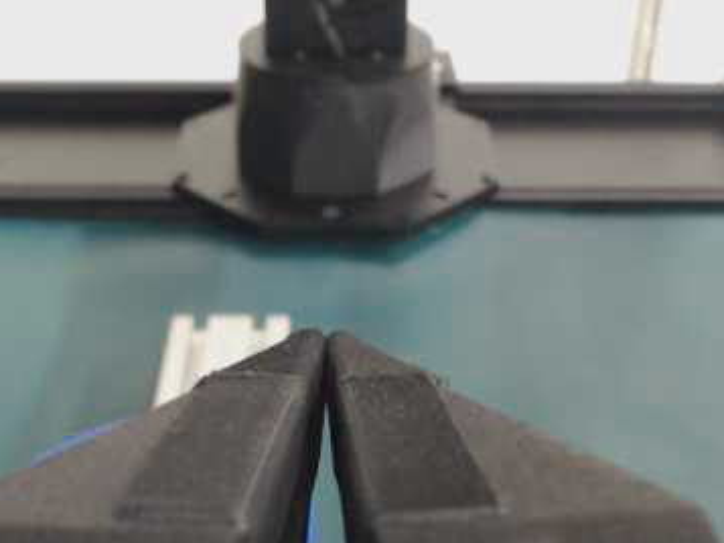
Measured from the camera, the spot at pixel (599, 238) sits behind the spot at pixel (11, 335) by 10.3 centimetres.
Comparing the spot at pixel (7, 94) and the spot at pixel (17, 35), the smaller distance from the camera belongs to the spot at pixel (7, 94).
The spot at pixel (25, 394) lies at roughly 64.1 centimetres from the camera.
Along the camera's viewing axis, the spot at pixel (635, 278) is 75.0 centimetres out.
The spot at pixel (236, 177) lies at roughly 81.1 centimetres from the camera.
